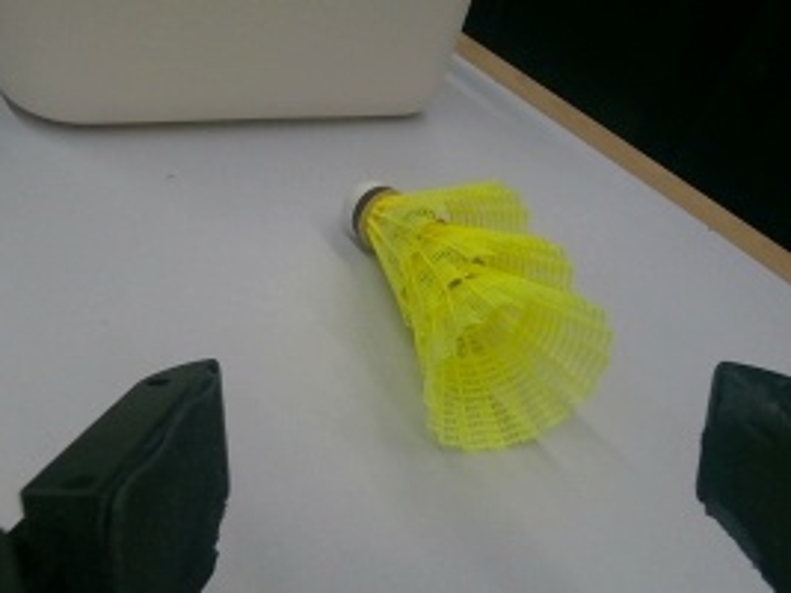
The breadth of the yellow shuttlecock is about 6 cm.
